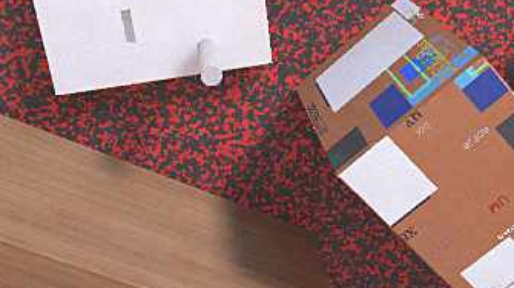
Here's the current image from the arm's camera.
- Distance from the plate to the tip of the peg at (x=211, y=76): 4 cm
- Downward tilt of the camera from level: 62°
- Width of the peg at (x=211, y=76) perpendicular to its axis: 1 cm
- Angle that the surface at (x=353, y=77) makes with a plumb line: 0°
